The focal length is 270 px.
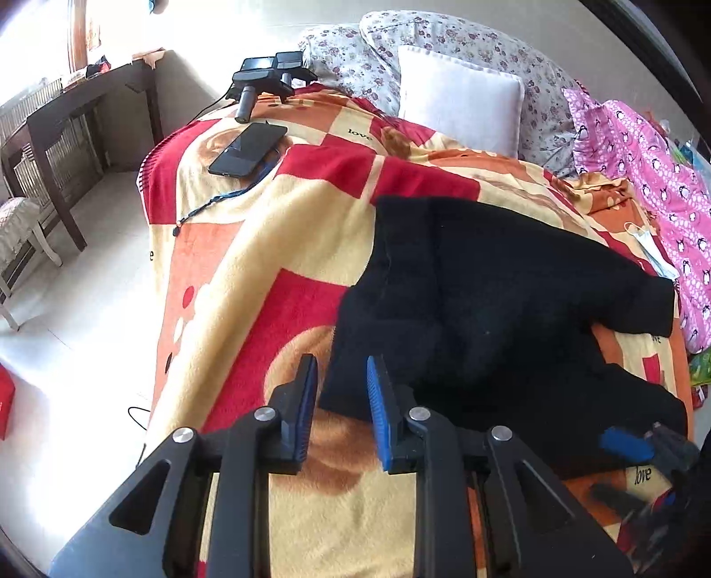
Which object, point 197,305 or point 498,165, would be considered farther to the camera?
point 498,165

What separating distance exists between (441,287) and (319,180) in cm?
16.0

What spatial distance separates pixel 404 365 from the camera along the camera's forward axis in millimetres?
159

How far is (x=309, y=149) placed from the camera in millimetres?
287

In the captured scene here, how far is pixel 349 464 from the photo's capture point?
0.147 m

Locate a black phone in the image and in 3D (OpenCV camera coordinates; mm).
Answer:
(249, 149), at (-149, -228, 384)

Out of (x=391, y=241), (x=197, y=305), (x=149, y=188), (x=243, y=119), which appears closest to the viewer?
(x=391, y=241)

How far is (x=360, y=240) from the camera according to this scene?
257 millimetres

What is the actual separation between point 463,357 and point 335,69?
921mm

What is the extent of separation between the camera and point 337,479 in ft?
0.463

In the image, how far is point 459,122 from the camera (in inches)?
22.98

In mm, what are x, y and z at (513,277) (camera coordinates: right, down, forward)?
(145, -11, 199)

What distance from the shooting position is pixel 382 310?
7.40 inches

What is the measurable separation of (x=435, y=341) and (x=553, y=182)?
681 millimetres

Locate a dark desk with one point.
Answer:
(75,111)

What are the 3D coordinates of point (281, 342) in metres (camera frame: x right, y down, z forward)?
(-0.045, 0.038, 0.197)

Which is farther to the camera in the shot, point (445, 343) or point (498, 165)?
point (498, 165)

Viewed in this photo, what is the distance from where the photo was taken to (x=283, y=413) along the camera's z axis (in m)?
0.079

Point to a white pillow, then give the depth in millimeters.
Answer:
(458,107), 572 millimeters

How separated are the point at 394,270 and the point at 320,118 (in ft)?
1.658
